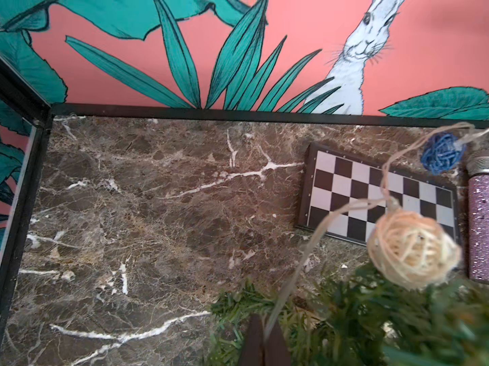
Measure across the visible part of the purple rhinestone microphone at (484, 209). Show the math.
Real size: about 23.1 cm
Edges: (484, 150), (484, 283)
Apparent size = 283 - 150 = 133 px
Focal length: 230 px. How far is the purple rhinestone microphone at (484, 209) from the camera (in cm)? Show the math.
Distance = focal length * real size / apparent size = 230 * 23.1 / 133 = 39.9 cm
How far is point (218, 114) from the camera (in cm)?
44.1
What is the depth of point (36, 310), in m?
0.291
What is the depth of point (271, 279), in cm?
34.5
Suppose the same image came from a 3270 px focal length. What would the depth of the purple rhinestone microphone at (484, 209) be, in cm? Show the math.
Distance = focal length * real size / apparent size = 3270 * 23.1 / 133 = 567.9 cm
